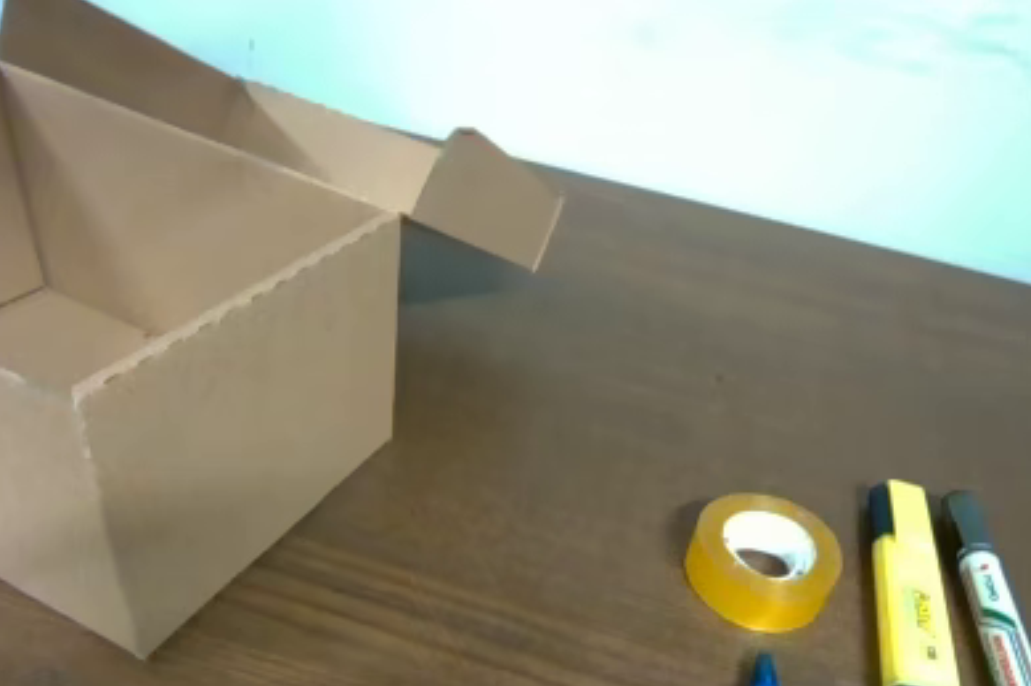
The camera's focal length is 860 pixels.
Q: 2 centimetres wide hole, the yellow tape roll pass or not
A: no
